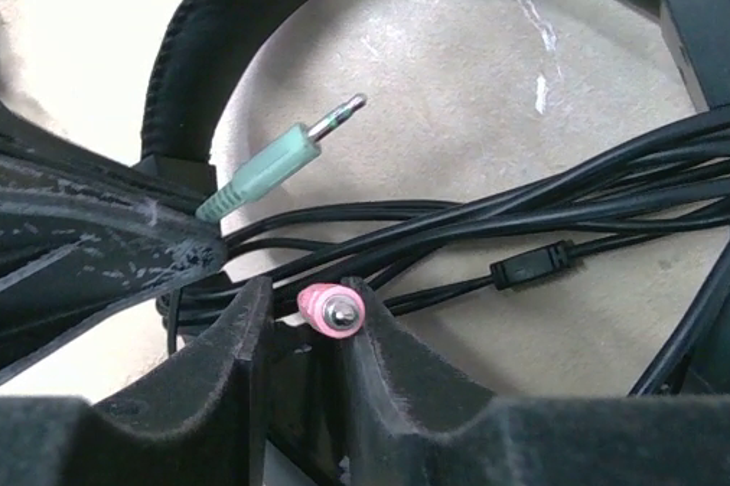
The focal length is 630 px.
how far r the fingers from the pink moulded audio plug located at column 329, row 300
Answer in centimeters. 3.1 centimeters in a straight line.
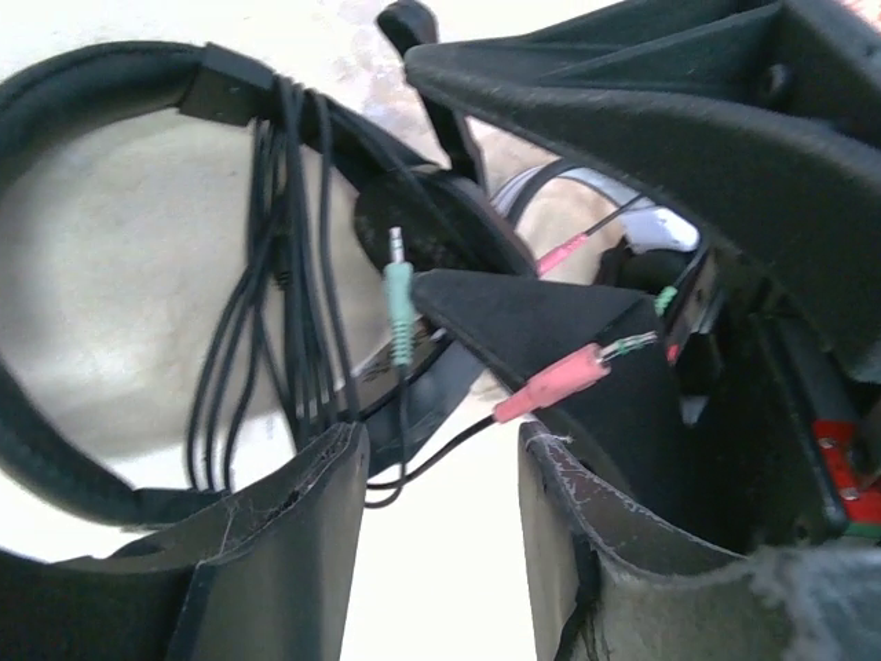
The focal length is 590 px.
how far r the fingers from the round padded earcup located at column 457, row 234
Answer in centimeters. 9.5 centimeters in a straight line.
